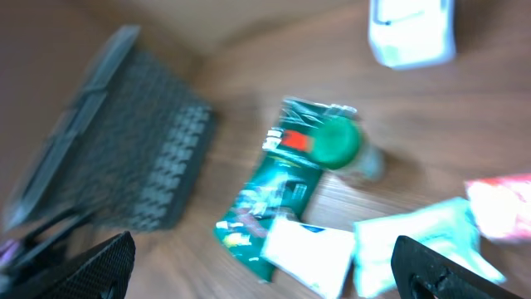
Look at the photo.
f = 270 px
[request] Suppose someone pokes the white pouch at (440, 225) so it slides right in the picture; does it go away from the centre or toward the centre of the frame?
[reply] away from the centre
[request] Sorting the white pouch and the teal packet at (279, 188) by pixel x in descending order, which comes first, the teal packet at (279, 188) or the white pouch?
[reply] the white pouch
